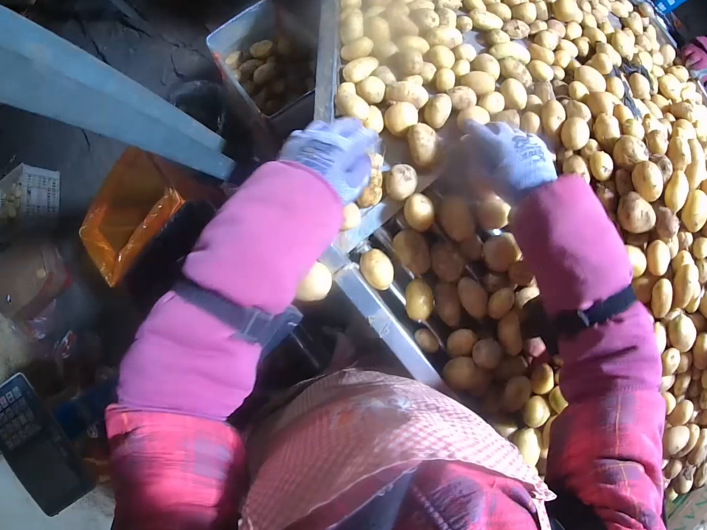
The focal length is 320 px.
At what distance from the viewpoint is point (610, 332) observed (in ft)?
0.71

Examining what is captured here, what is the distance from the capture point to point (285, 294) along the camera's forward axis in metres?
0.26

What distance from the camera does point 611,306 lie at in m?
0.22

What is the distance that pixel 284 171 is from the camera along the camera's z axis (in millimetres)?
248

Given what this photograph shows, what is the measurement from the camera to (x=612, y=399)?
18.5 centimetres

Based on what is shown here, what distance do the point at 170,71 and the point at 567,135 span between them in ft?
5.92

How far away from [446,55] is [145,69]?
6.038 feet

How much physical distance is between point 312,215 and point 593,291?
0.26m

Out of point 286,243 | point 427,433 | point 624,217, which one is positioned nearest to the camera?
point 427,433

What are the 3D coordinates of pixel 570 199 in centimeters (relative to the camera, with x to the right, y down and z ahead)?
(19.5, -5.8, 23.6)

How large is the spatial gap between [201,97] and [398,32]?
1.01 metres

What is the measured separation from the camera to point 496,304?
371 millimetres

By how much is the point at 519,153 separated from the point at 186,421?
0.38 meters

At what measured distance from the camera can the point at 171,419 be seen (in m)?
0.18

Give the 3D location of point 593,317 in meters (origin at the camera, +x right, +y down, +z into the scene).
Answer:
(0.222, 0.048, 0.233)

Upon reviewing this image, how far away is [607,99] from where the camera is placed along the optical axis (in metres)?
0.32

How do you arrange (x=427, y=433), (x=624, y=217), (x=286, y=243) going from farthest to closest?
(x=624, y=217)
(x=286, y=243)
(x=427, y=433)

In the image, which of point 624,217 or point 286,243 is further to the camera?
point 624,217

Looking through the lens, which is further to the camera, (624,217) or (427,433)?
(624,217)

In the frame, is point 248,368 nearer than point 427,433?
No

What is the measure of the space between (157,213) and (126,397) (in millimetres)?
530

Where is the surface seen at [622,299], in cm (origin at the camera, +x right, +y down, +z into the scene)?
(25.4, 3.2, 22.2)

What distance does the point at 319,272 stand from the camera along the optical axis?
1.194 ft
